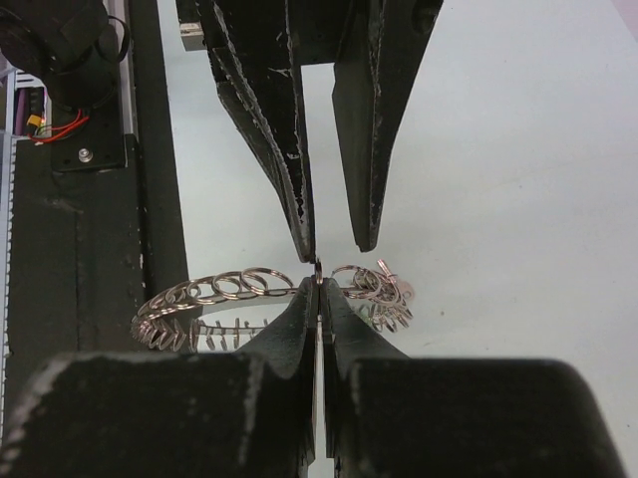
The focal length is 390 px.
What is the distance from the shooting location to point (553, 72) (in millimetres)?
555

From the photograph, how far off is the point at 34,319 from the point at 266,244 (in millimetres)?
221

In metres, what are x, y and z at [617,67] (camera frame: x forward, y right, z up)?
(0.574, 0.438, 0.260)

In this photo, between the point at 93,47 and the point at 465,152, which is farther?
the point at 465,152

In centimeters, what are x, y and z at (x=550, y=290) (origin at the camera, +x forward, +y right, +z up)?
(43.1, 25.4, -5.5)

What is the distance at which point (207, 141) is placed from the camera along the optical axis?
0.441m

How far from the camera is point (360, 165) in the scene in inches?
5.18

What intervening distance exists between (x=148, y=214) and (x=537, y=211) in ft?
1.463

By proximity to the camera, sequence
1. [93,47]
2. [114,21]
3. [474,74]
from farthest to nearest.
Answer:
[474,74] → [114,21] → [93,47]

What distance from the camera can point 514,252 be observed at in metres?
0.443

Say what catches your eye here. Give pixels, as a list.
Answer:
- keyring [221,289]

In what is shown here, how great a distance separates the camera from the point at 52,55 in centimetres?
33.2

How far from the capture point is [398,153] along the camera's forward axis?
1.539ft

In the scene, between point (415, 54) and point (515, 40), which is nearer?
point (415, 54)

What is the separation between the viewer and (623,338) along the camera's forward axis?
16.63 inches

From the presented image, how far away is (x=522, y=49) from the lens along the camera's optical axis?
563 mm

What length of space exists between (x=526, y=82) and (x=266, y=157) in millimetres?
532

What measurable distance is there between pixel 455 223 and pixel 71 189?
41.3cm
